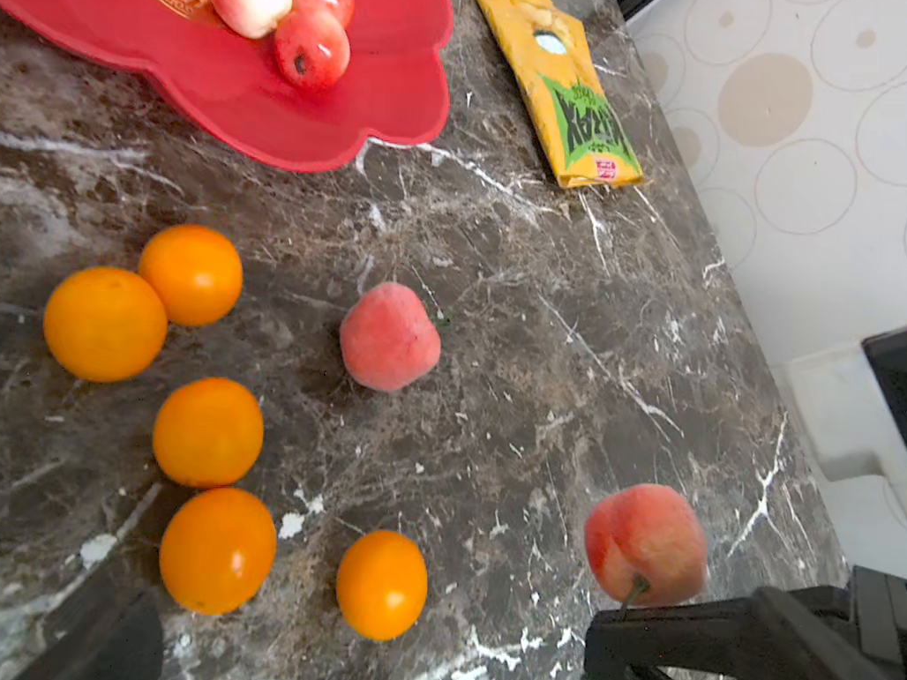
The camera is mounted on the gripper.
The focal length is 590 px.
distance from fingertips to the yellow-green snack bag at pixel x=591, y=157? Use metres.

Roughly 0.436 meters.

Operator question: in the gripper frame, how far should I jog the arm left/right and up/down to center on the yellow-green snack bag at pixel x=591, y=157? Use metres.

Right 0.121 meters, down 0.046 meters.

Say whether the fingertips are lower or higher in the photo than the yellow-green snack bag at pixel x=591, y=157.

Lower.

